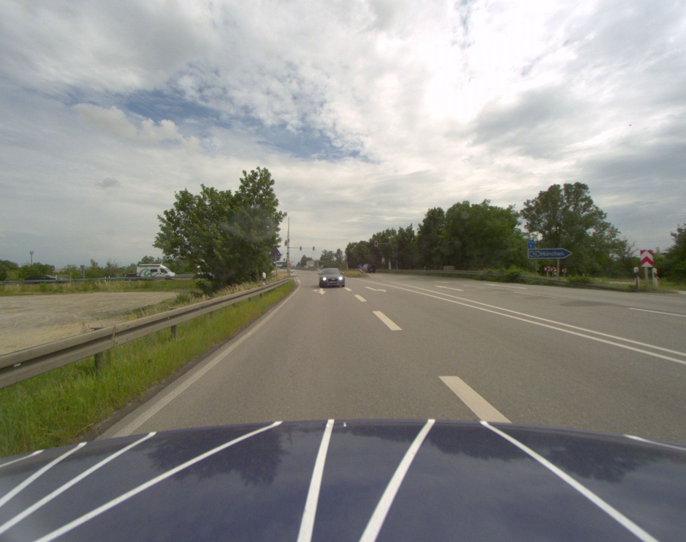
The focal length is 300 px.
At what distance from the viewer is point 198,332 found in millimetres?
6908

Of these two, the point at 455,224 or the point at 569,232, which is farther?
the point at 569,232

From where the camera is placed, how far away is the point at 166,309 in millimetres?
22590

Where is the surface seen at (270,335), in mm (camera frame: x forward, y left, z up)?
(7409, 1845, -1631)

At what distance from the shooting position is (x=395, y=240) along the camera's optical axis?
207ft

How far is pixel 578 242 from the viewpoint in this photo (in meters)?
52.9

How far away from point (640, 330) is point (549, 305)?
4087 millimetres

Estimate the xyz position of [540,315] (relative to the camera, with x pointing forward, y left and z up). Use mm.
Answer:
(9338, -6022, -1352)

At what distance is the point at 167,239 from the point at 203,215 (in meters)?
2.94

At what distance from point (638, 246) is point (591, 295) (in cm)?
326

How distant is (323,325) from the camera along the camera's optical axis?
28.0 feet

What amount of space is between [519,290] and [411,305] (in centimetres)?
887

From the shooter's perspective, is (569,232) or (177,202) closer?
(177,202)

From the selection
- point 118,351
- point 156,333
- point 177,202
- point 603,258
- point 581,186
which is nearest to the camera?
point 118,351

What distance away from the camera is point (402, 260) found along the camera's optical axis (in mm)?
61408

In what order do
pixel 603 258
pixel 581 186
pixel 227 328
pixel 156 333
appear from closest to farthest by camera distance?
pixel 156 333 < pixel 227 328 < pixel 581 186 < pixel 603 258

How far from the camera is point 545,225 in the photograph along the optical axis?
57721 mm

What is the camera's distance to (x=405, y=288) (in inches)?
799

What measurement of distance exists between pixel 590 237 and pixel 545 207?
8.66 metres

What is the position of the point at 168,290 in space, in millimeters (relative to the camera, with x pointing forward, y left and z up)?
(38128, 23088, -2588)

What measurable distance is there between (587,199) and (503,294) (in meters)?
54.3

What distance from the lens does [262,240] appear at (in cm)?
1964
